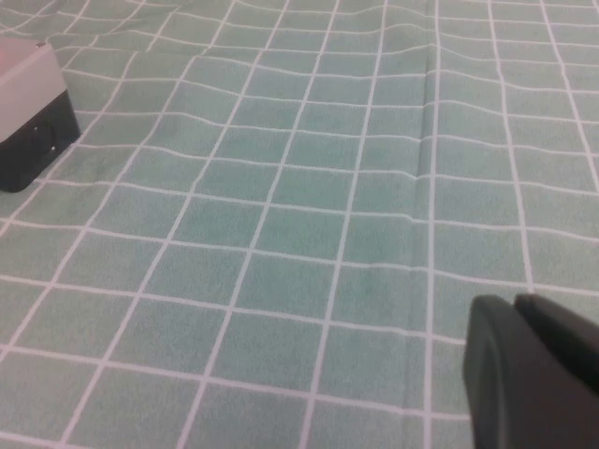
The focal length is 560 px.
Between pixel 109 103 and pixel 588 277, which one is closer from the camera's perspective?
pixel 588 277

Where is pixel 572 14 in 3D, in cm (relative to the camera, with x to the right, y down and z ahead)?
(24.8, -19.2, 50.3)

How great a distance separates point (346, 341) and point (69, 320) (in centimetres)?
13.2

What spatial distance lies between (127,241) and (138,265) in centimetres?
2.0

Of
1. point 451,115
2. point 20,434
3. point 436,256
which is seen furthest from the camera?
point 451,115

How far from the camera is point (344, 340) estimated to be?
0.845 ft

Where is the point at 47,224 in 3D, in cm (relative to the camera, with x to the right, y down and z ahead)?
(-13.9, -0.4, 32.3)

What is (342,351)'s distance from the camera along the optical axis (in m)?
0.25

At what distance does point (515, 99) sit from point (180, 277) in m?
0.27

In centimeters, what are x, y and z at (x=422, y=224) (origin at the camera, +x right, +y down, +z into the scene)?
(7.2, -0.4, 31.2)

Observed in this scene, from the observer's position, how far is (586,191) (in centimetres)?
32.7

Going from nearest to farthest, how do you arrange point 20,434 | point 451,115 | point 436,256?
point 20,434 < point 436,256 < point 451,115

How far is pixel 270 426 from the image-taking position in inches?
9.02

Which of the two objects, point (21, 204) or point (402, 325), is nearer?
point (402, 325)

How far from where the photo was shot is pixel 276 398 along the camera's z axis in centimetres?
23.8

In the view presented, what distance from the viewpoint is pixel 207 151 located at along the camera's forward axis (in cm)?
36.9

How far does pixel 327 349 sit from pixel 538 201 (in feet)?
0.51

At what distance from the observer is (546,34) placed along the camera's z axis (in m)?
0.48

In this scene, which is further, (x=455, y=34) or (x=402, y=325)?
(x=455, y=34)

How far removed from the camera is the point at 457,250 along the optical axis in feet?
0.97

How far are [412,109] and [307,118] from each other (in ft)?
0.24

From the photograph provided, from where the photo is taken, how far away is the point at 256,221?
1.046 feet

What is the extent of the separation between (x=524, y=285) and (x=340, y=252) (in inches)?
3.60
